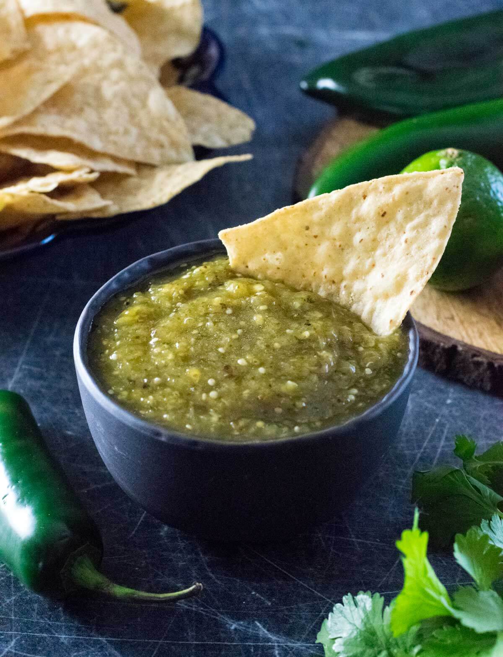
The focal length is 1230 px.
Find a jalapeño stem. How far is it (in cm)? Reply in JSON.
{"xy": [122, 593], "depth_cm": 36.7}
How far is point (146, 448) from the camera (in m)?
0.365
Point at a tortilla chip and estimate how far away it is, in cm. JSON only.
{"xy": [356, 243], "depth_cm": 41.3}
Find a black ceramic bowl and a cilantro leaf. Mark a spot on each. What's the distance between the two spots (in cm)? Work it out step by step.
Black ceramic bowl: pixel (234, 468), depth ≈ 35.8 cm
Cilantro leaf: pixel (417, 584), depth ≈ 33.6 cm
Offset across the image ≈ 5.8 cm
Depth offset = 35.8 − 33.6 = 2.2 cm
Distance = √(offset across the image² + depth offset²) = √(5.8² + 2.2²) = 6.2 cm
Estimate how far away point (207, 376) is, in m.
0.368
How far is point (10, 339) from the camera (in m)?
0.508
